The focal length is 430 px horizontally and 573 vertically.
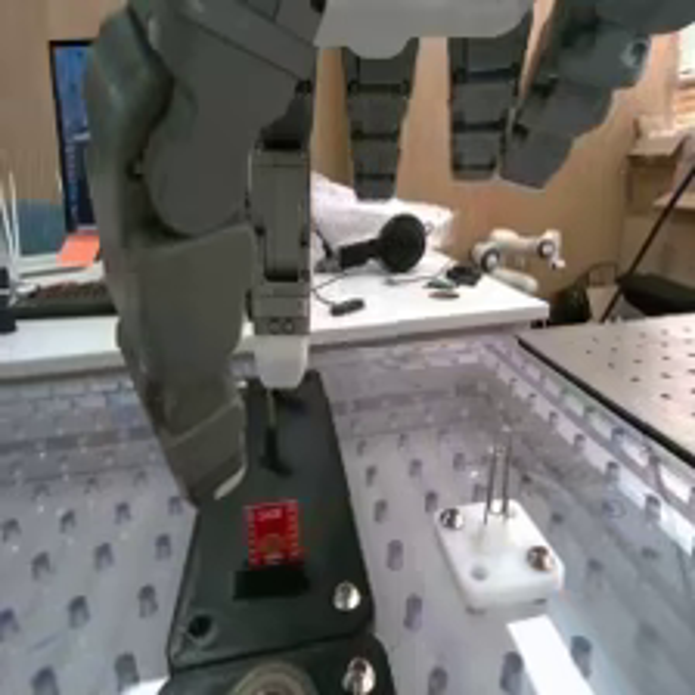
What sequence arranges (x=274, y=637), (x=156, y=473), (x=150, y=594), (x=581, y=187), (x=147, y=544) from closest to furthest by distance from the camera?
1. (x=274, y=637)
2. (x=150, y=594)
3. (x=147, y=544)
4. (x=156, y=473)
5. (x=581, y=187)

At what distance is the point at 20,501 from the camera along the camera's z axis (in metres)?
0.217

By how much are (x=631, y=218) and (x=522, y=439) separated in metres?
3.261

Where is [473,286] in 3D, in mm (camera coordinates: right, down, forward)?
(242, -89, 849)

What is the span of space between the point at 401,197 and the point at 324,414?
2.414m

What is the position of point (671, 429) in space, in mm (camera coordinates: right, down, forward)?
(190, 37, 250)

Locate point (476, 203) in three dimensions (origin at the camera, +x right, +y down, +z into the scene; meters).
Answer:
(0.779, -0.676, 2.664)

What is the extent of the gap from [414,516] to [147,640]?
114 millimetres

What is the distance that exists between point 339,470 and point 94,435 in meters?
0.168

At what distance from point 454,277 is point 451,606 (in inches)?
30.65

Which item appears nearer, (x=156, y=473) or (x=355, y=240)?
(x=156, y=473)

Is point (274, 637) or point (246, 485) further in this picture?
point (246, 485)

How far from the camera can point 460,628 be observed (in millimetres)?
148

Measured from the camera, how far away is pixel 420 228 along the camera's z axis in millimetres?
975

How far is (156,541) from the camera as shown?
0.621ft

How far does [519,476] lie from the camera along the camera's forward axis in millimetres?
220

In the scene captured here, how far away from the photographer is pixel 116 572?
175 mm

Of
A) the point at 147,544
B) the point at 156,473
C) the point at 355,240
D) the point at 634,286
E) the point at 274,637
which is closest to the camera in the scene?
the point at 274,637

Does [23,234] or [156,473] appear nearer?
[156,473]

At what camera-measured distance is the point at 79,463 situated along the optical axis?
245 mm

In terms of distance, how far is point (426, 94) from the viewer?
8.086 feet

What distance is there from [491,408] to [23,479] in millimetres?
281

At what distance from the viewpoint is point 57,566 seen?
17.9 centimetres
